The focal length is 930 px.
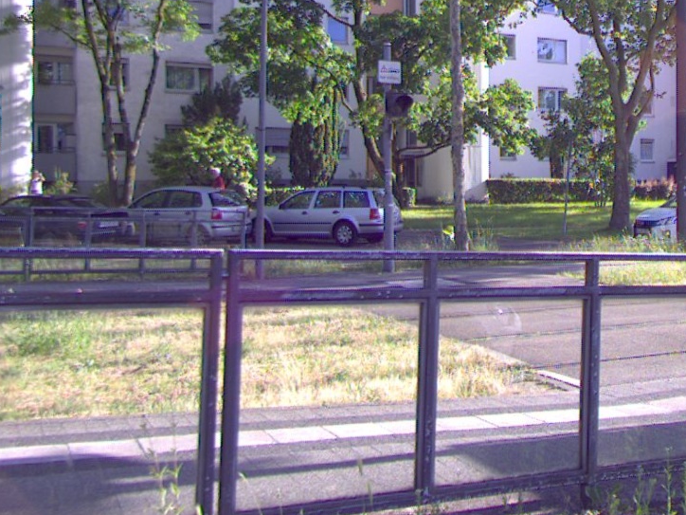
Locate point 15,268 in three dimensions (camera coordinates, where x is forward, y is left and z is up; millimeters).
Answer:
(13760, 4342, -107)

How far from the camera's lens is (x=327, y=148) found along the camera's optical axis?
4286 cm

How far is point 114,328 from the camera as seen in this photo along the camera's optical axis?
343 inches

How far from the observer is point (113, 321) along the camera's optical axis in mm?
9576

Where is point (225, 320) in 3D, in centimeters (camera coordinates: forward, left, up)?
(925, 106, -55)

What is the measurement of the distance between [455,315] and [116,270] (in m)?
6.04

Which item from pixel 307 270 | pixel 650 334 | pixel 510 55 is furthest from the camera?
pixel 510 55

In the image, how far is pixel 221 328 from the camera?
8814mm

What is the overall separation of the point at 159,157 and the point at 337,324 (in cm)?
3226

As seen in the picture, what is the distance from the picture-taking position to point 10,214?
1319cm

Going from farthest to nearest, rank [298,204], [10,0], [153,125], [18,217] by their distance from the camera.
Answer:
[153,125] → [10,0] → [298,204] → [18,217]

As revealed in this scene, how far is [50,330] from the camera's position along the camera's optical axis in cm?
841

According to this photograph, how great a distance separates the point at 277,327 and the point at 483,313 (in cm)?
210

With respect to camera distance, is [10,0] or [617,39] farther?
[10,0]

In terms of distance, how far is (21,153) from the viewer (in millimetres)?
37798

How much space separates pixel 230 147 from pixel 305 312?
3098 centimetres

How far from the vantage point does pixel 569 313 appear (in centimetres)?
950

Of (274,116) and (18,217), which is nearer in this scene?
(18,217)

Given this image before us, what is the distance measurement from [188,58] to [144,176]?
18.3 feet

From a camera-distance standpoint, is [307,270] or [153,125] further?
[153,125]

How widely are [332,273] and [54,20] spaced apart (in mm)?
24522

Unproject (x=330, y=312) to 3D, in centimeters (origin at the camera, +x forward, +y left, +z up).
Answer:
(993, 10, -54)

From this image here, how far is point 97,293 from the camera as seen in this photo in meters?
11.5
